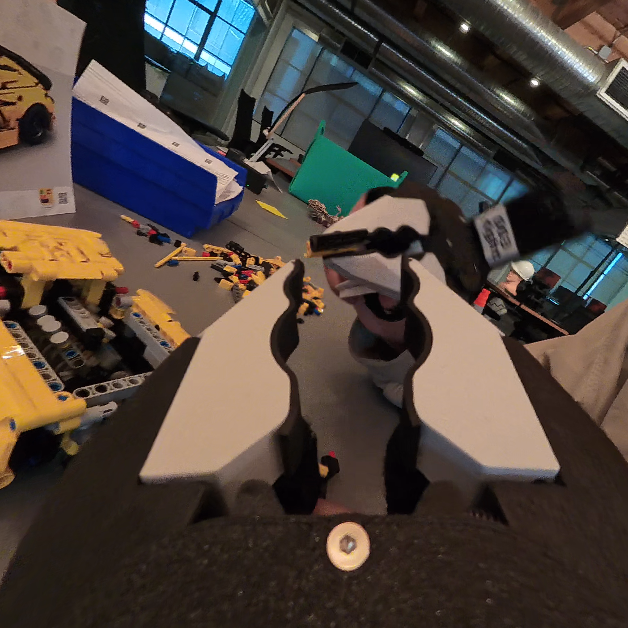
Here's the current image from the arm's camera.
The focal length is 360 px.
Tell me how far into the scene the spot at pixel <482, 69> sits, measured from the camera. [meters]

4.292

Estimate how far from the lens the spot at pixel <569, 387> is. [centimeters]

34.8

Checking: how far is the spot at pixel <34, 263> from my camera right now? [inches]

8.3

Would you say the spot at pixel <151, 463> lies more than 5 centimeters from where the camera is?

yes

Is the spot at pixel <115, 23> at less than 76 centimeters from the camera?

no

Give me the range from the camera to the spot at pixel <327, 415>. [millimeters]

340

